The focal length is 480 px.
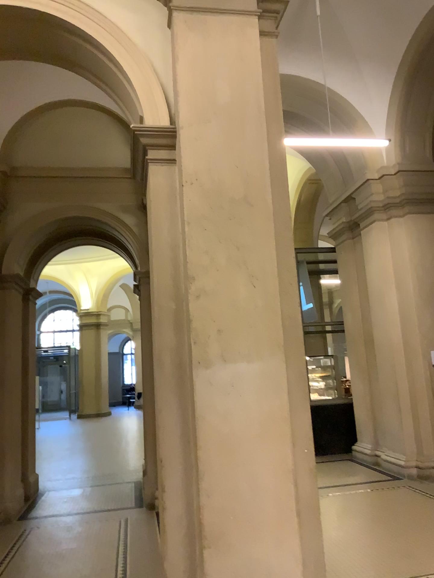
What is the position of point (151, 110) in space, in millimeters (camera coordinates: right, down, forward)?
(-406, -1083, 3029)

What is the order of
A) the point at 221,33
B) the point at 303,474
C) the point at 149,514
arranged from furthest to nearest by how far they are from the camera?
1. the point at 149,514
2. the point at 221,33
3. the point at 303,474

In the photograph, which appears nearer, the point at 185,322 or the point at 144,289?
the point at 185,322

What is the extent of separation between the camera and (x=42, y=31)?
10.5 feet

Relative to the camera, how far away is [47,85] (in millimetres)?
3520

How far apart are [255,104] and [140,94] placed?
2.38 feet

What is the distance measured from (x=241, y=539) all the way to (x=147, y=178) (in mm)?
2134

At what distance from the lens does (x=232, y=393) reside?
263 centimetres

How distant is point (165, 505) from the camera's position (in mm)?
2713

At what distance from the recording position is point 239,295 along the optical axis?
9.00ft

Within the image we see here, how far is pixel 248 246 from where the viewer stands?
2805 mm

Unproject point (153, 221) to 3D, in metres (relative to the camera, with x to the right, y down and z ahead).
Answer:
(-0.38, -0.38, 2.96)

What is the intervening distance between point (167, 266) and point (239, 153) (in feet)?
2.66

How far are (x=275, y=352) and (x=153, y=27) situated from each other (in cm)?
221

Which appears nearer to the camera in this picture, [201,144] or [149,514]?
[201,144]

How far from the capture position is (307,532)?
8.98 feet

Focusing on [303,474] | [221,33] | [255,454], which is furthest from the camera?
[221,33]

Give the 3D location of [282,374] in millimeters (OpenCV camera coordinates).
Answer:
(378, 523, 2736)

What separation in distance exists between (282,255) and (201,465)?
1.28 meters

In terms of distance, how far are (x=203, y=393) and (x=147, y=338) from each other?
510 mm

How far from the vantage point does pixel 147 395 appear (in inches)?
113

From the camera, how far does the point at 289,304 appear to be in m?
2.93

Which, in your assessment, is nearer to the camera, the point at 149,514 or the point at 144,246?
the point at 144,246
